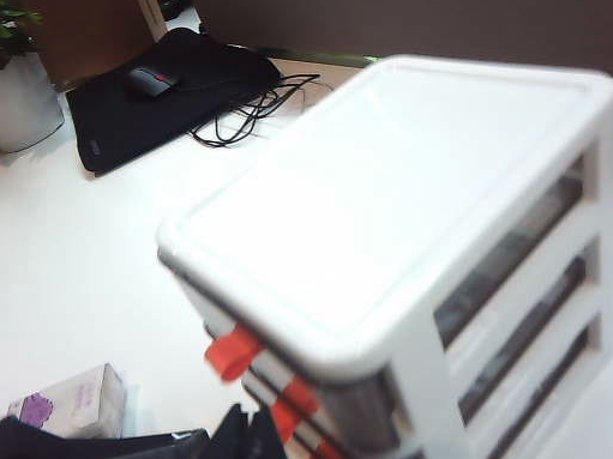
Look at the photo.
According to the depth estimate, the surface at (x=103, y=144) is 72.0 cm from the camera.
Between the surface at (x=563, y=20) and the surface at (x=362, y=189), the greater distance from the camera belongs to the surface at (x=563, y=20).
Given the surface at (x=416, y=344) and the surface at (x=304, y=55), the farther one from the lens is the surface at (x=304, y=55).
